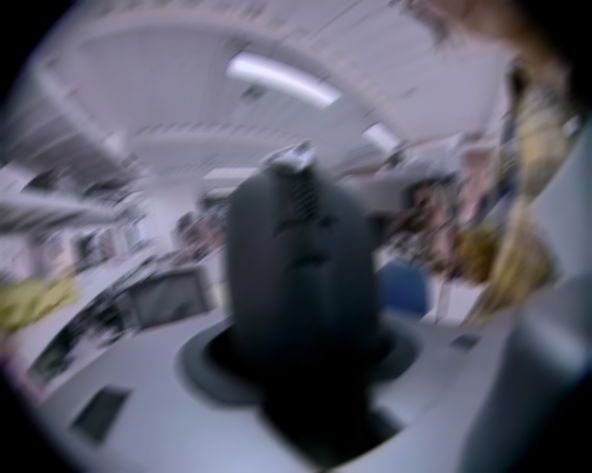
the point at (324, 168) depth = 4.92 m
